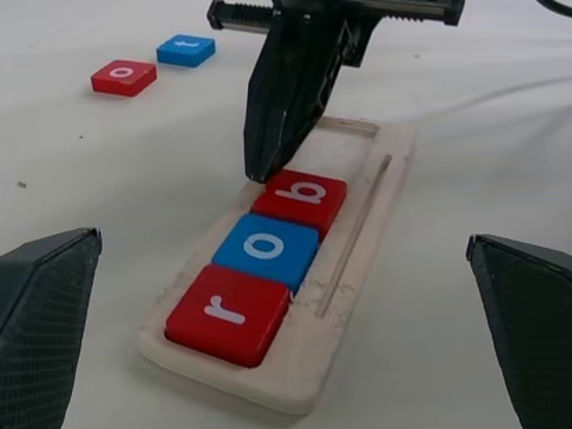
> Where in the image can you see the wooden tray? (Use "N/A" if it's out of view.)
column 358, row 230
> In this picture, how far from the camera is the spot at pixel column 261, row 170?
It's roughly 23.0 cm from the lens.
